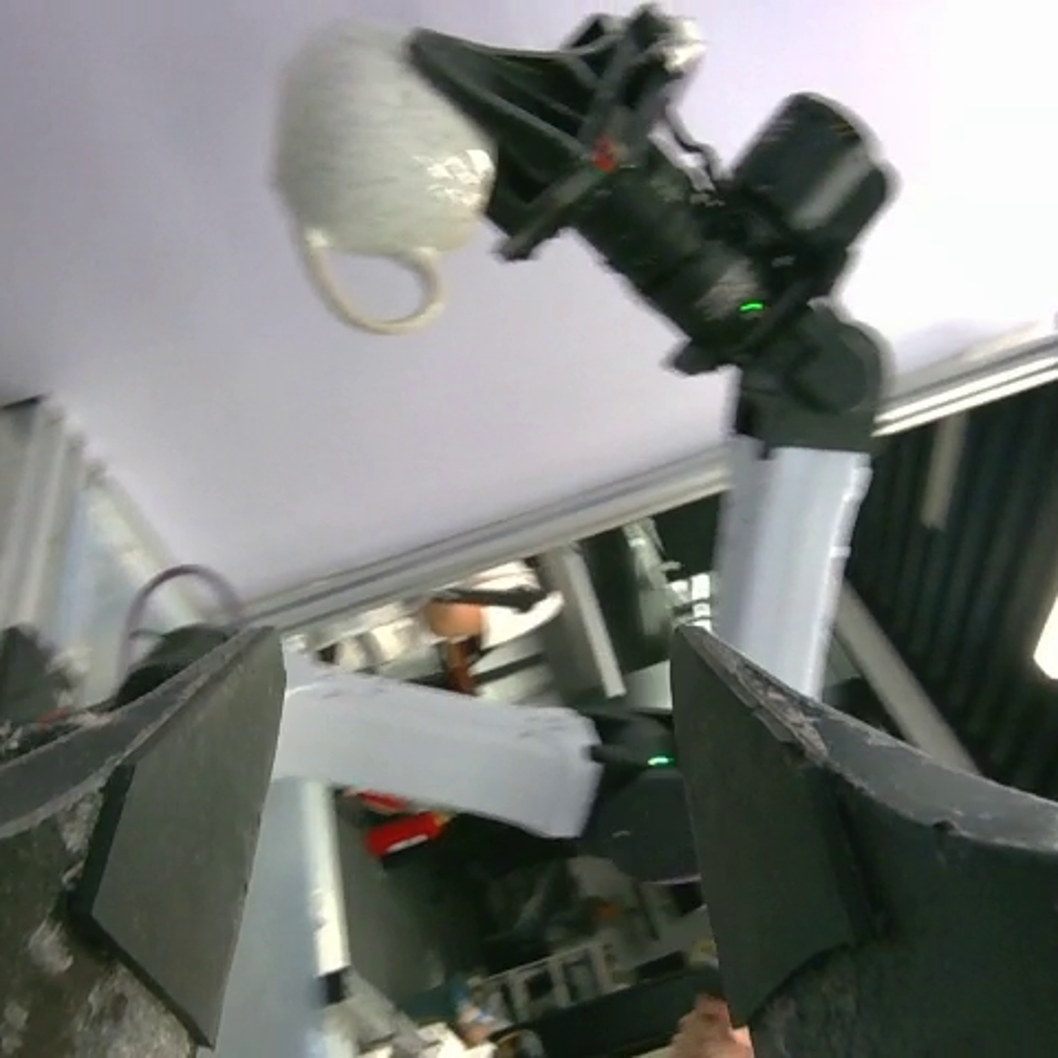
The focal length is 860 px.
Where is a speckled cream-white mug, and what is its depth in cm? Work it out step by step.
Location: (386, 175)
Edges: (285, 77), (437, 257)
Size in pixels = sqrt((437 - 285)^2 + (257 - 77)^2) = 236 px
Actual size: about 9.4 cm
Depth = focal length * actual size / size in pixels = 860 * 9.4 / 236 = 34.3 cm
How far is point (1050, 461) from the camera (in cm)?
312.7
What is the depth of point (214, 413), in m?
0.728
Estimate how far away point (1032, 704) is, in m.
3.602
